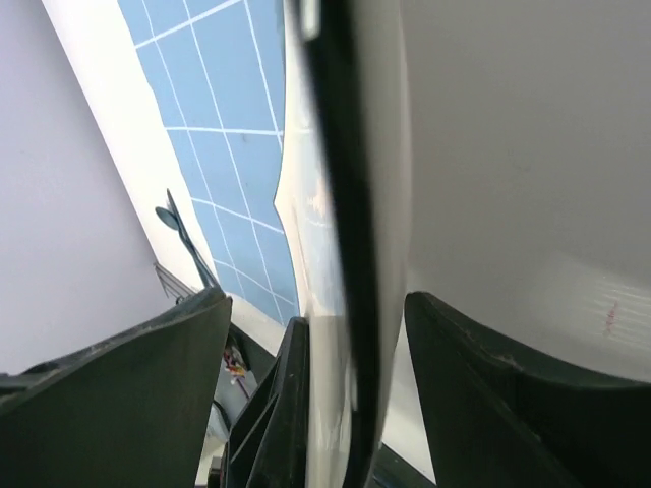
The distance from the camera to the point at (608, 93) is 120 millimetres.
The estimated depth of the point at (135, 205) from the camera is 763 millimetres.
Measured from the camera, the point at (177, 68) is 349 millimetres away.
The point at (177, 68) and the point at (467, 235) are 295 millimetres apart.
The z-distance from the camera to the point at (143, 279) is 866 millimetres.
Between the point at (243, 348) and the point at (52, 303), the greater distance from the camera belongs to the point at (52, 303).
